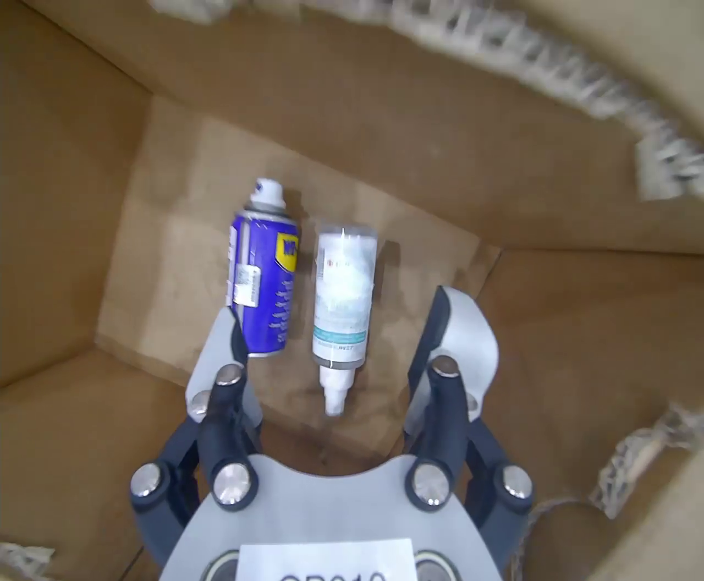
Operator: How far back from the lens is the blue spray can at (263, 285)?
Robot: 175 mm
Operator: What depth does the camera see the pale bottle at (344, 297) at?
Robot: 169 mm
Operator: How long would a straight line from the pale bottle at (344, 297) to point (180, 468) be?
Robot: 113 mm
Operator: What is the depth value of point (72, 461)?
Robot: 150 mm
Operator: Camera-to-point (62, 313) range?
Robot: 189 mm
Operator: Which object, point (426, 375) or point (267, 329), has more distance to the camera?
Robot: Point (267, 329)
